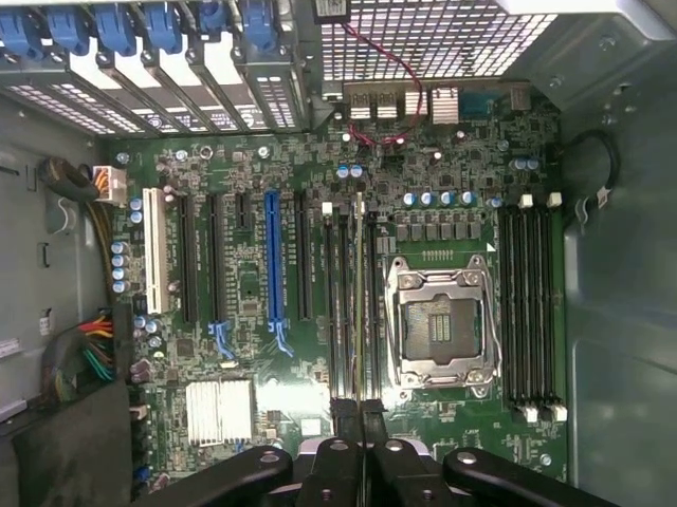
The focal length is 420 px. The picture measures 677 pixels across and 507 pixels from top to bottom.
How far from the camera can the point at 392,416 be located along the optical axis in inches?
11.80

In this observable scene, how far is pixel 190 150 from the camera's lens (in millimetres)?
297

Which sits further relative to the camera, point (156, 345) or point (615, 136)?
point (156, 345)

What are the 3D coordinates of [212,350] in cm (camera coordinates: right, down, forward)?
(-9.0, 6.6, 29.8)

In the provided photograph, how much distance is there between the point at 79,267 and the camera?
0.27 meters

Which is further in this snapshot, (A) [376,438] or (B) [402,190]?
(B) [402,190]

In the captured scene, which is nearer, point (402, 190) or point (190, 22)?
point (190, 22)

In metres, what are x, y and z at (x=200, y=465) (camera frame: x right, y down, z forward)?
(-0.100, 0.150, 0.300)

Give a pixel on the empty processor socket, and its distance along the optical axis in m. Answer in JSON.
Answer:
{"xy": [440, 322], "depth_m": 0.297}

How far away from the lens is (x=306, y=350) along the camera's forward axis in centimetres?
29.9

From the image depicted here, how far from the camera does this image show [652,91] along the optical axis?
0.21 meters

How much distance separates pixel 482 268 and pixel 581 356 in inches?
3.53

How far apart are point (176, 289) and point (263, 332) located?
6.8 centimetres

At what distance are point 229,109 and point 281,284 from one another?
0.12 m

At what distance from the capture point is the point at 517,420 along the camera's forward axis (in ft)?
0.95

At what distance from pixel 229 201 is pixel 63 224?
0.10 metres

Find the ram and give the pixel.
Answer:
(361, 306)

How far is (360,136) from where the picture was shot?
0.29 meters

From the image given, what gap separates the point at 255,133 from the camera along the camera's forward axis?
295mm
